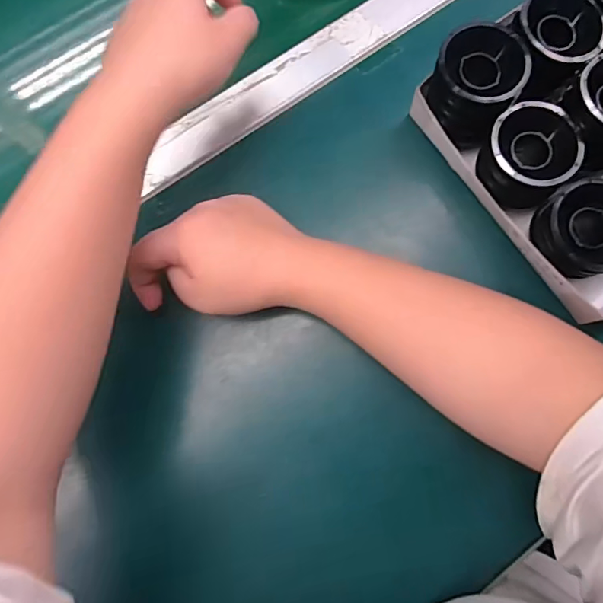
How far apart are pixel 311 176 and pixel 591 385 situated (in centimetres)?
25.1

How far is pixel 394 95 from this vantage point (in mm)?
383

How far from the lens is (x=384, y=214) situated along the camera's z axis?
1.325 ft

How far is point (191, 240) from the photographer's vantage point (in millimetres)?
310

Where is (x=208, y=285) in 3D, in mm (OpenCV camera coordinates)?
(-55, -13, 319)

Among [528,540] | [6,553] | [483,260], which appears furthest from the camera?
[483,260]

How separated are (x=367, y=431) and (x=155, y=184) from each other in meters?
0.240

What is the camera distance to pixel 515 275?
0.366 metres

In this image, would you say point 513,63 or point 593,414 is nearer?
point 593,414

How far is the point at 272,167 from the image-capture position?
0.404m

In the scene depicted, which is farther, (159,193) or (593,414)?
(159,193)

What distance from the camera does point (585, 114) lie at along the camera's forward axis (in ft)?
0.972

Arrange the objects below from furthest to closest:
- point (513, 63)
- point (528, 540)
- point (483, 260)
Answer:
point (483, 260) → point (528, 540) → point (513, 63)

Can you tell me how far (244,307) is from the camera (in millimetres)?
331

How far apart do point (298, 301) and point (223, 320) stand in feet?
0.265

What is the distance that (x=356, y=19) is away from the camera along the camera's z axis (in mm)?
392

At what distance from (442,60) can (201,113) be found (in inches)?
7.64

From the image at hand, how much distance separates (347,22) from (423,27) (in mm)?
64

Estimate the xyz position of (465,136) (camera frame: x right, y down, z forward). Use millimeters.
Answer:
(119, -121, 345)

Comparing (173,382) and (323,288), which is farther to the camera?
(173,382)

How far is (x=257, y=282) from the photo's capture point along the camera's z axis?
322 millimetres

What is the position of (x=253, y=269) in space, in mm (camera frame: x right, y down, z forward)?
(-28, -23, 319)

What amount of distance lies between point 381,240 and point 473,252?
74mm
